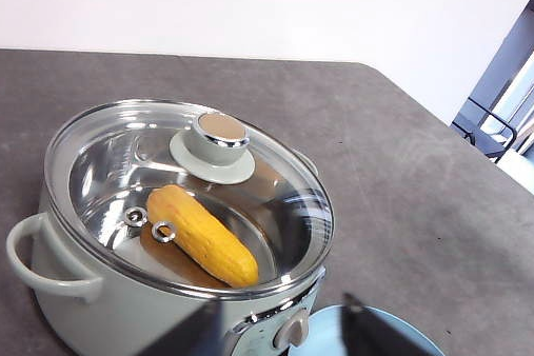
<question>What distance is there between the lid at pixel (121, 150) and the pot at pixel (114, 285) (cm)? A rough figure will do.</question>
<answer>17cm.</answer>
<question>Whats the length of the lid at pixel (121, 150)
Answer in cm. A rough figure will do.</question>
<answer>23cm.</answer>
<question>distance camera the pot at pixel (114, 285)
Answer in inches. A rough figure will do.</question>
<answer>12in.</answer>
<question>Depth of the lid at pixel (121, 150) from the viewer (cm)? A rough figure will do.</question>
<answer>44cm.</answer>
